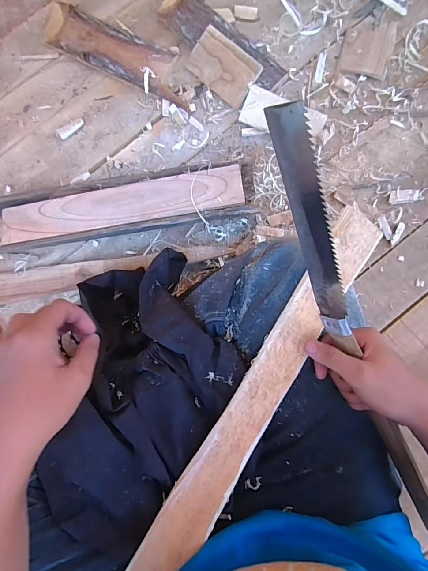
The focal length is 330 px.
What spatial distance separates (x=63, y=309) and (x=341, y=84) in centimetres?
58.8

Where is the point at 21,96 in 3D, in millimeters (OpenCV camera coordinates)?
(-351, -344, 594)

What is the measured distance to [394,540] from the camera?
359 mm

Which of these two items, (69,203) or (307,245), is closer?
(307,245)

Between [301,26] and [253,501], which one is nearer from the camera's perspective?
[253,501]

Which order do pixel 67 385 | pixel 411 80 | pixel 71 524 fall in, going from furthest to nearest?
pixel 411 80 > pixel 71 524 > pixel 67 385

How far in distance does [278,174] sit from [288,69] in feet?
0.655

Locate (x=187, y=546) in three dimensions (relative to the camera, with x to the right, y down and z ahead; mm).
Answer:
(-25, 253, 316)

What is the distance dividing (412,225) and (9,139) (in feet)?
2.363

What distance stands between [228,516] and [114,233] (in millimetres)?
403

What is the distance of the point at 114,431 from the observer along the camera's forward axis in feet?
1.112

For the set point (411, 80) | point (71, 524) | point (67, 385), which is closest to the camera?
point (67, 385)

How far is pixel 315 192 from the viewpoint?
230 mm

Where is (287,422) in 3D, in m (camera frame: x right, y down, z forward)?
(0.078, 0.147, 0.348)

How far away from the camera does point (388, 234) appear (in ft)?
1.759

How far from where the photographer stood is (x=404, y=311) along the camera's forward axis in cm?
53.2

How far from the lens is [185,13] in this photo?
0.567 metres

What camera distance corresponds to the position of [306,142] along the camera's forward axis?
212mm

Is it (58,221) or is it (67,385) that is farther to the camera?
(58,221)

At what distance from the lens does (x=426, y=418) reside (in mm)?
276

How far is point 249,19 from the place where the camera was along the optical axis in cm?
59.4

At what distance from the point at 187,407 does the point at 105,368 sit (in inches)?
4.50

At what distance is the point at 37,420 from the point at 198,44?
617mm
